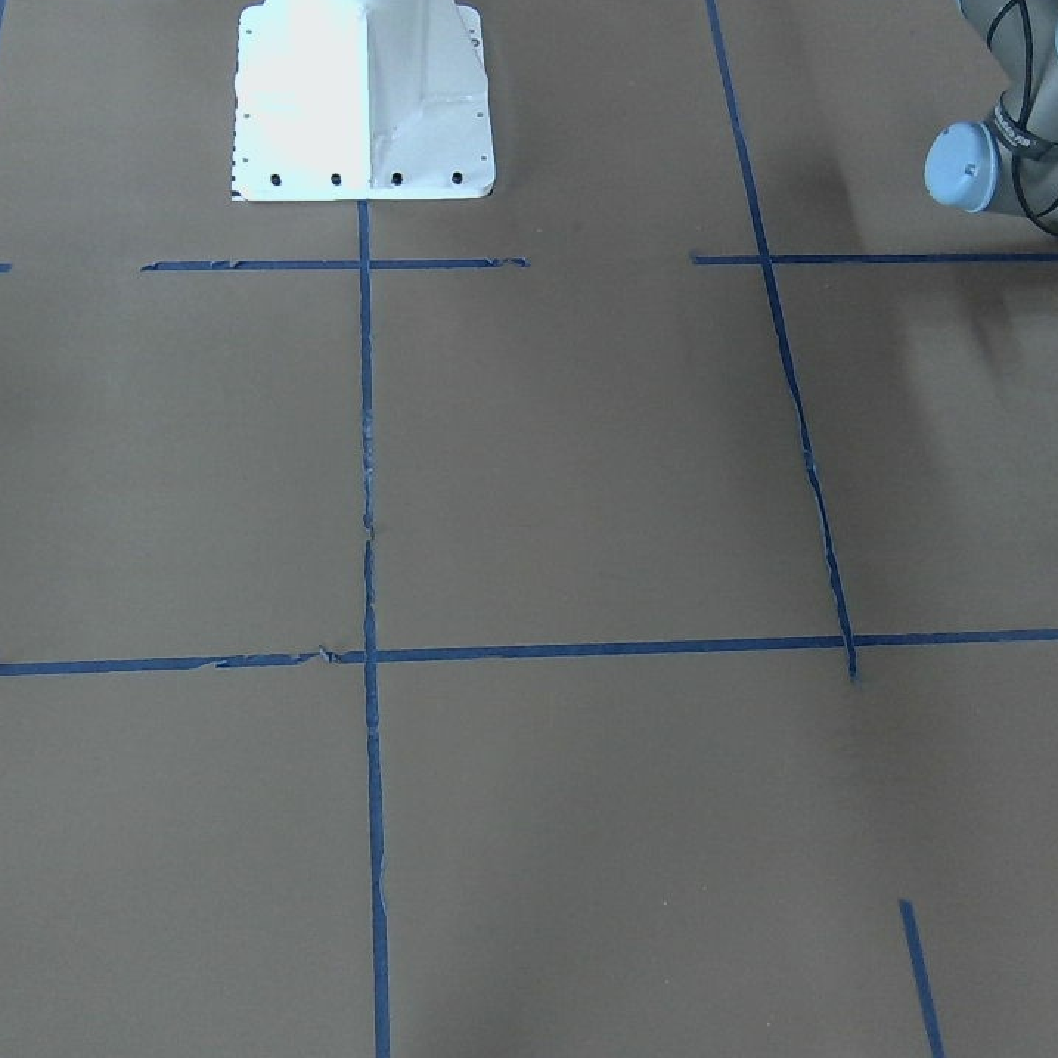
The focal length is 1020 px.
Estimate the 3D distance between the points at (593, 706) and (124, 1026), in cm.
41.9
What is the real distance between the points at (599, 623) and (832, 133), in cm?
63.2
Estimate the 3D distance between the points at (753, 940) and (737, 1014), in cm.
5.3
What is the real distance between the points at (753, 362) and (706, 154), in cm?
25.9
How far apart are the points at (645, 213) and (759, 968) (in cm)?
71.3
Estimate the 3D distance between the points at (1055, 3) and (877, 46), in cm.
30.8
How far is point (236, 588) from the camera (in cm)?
85.1
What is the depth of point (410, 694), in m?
0.820
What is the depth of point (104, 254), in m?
0.990
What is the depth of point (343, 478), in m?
0.900
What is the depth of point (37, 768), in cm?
78.7
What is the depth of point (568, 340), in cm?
97.0
